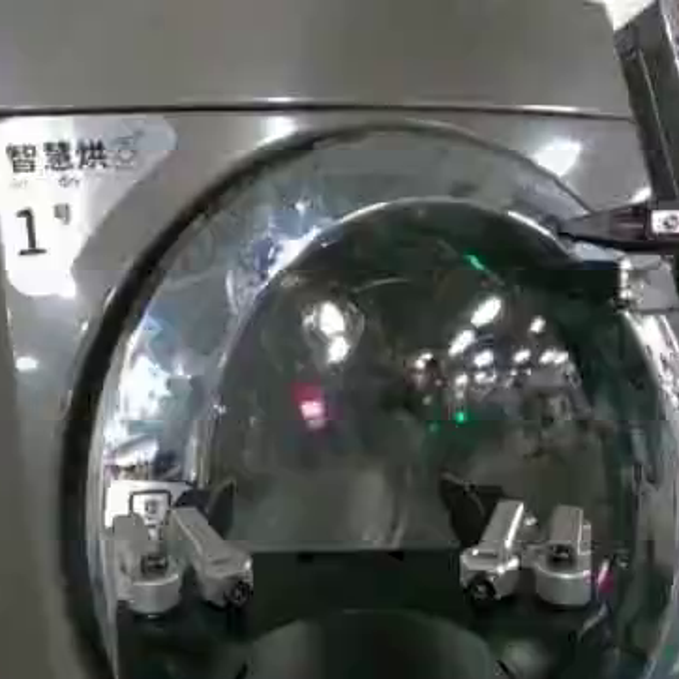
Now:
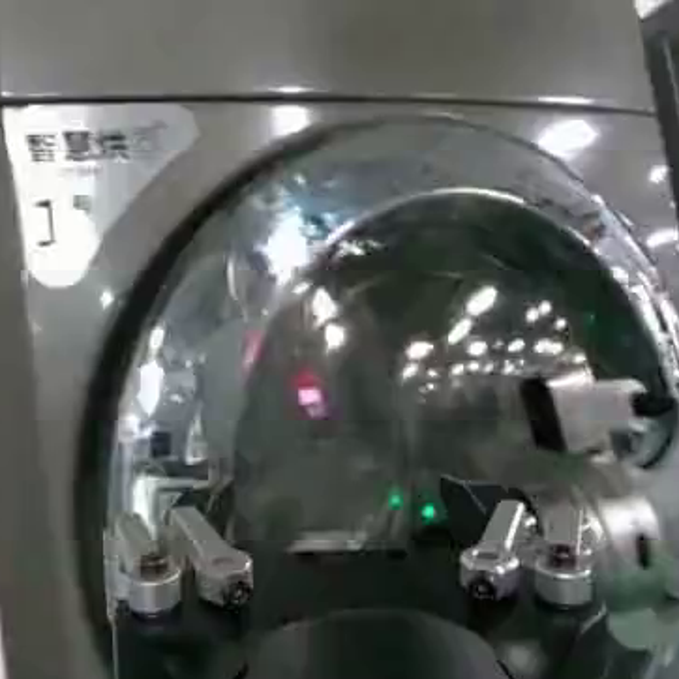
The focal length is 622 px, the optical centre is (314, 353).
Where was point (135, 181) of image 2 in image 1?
[115, 189]
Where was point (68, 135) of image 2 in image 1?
[48, 147]
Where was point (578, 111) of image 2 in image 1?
[558, 118]
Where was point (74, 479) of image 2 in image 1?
[55, 489]
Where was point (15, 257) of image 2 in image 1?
out of view
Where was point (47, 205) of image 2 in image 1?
[28, 214]
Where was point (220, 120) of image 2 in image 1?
[200, 130]
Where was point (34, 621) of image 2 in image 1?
[15, 637]
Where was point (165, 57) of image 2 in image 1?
[145, 69]
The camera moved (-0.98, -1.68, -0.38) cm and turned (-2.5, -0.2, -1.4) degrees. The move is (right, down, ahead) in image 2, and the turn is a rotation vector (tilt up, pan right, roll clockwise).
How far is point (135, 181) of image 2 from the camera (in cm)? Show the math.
Match in image 1: (115, 189)
Lens distortion: small
With the camera's turn undone = (115, 189) rotated by (2.5, 0.2, 1.4) degrees = (119, 155)
Shift in y = 155 - 181 = -26 px
Pixels from centre = 155 - 353 = -198 px
Depth = (focal length * move down - pixels from centre * move ahead) / shift = (622 * (-1.68) - (-198) * (-0.38)) / (-26) = (-1044.96 - 75.24) / (-26) = -1120.2 / (-26) = 43.1 cm
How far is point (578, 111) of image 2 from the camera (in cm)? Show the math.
Match in image 1: (558, 118)
Lens distortion: small
With the camera's turn undone = (558, 118) rotated by (2.5, 0.2, 1.4) degrees = (571, 92)
Shift in y = 92 - 111 = -19 px
Pixels from centre = 92 - 353 = -261 px
Depth = (focal length * move down - pixels from centre * move ahead) / shift = (622 * (-1.68) - (-261) * (-0.38)) / (-19) = (-1044.96 - 99.18) / (-19) = -1144.14 / (-19) = 60.2 cm
